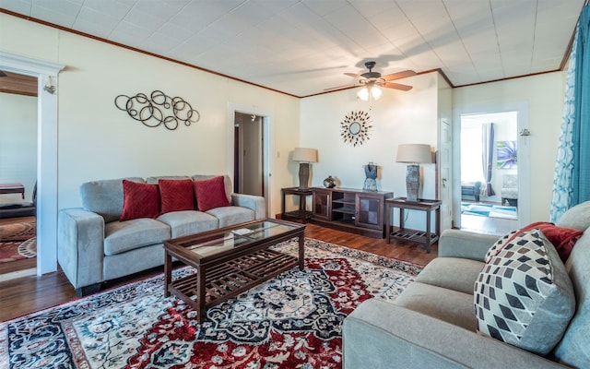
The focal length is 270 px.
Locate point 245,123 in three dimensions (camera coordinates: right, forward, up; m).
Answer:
(-1.08, 5.98, 1.35)

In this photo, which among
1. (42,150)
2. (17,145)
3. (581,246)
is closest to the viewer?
(581,246)

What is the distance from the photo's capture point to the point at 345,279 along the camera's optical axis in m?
2.54

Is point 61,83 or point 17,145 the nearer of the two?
point 61,83

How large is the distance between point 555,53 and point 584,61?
1825 mm

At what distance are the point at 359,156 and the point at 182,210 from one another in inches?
120

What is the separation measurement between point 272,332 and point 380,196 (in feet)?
9.30

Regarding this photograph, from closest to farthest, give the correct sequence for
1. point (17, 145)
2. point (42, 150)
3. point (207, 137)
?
point (42, 150)
point (207, 137)
point (17, 145)

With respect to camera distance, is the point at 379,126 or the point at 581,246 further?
the point at 379,126

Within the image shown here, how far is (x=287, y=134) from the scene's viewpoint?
545 centimetres

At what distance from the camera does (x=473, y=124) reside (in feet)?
29.2

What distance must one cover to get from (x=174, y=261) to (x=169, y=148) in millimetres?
1560

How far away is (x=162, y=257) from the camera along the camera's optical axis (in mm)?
2701

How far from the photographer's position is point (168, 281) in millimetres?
2178

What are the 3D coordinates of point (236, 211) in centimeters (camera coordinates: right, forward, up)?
(-74, 343, -34)

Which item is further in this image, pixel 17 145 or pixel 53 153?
pixel 17 145

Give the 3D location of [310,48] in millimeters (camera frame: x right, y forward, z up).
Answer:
(181, 3242, 1620)

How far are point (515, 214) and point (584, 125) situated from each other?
5.45 metres

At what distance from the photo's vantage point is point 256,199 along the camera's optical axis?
374cm

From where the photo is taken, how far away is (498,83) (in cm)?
437

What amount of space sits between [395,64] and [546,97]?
236cm

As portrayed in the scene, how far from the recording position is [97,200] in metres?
2.77

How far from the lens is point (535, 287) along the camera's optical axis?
802 mm
